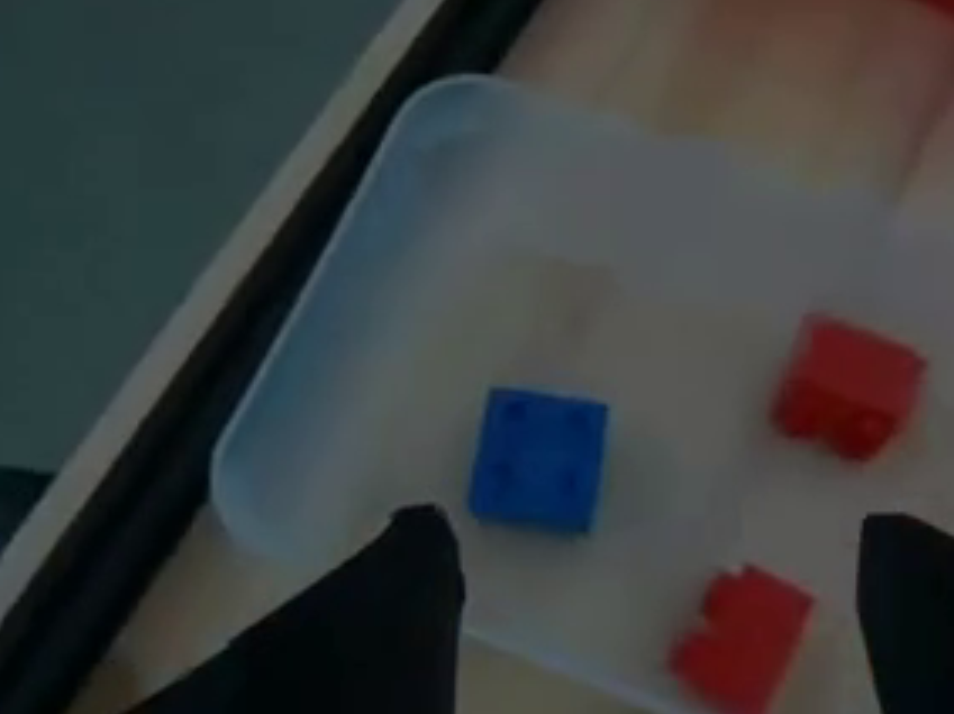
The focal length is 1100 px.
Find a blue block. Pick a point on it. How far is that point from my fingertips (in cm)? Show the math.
Where the fingertips would meet: at (679, 570), depth: about 11.0 cm
Blue block: at (541, 452), depth: about 27.7 cm
Ahead = object depth - fingertip depth = 27.7 - 11.0 = 16.7 cm
Right of the fingertips: about -1.9 cm
Down from the fingertips: about -0.1 cm
Straight-line distance = sqrt(ahead^2 + right^2 + down^2) = sqrt(16.7^2 + (-1.9)^2 + (-0.1)^2) = 16.8 cm
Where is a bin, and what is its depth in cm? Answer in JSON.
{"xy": [372, 271], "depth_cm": 26.8}
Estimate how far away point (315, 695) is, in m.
0.067
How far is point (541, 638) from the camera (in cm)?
28.1
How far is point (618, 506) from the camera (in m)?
0.292
